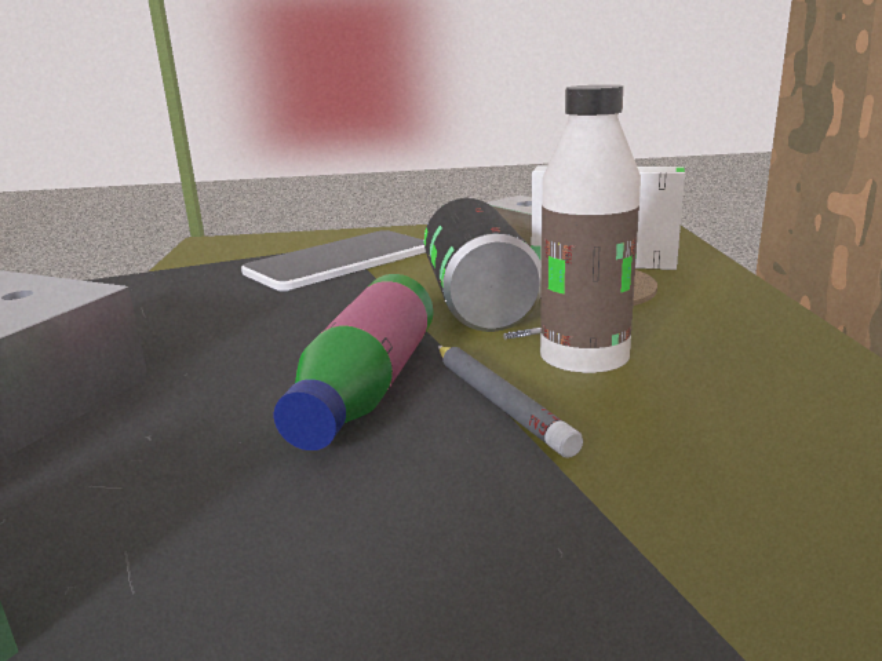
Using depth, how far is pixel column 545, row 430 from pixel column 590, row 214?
0.119 m
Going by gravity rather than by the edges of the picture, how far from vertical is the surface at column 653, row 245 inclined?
0°
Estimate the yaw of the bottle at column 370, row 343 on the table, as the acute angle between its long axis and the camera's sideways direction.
76°
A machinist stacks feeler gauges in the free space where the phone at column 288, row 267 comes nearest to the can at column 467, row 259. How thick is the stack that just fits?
0.064 m
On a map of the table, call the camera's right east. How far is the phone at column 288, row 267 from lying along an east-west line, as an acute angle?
41°
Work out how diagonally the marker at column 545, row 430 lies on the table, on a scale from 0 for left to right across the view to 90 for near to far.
63°
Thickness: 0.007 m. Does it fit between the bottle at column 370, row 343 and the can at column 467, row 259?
Yep
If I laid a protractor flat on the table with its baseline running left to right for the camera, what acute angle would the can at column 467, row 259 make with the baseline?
83°
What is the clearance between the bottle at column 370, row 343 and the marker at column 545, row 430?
0.011 m
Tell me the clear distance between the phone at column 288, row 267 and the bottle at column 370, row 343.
0.129 m
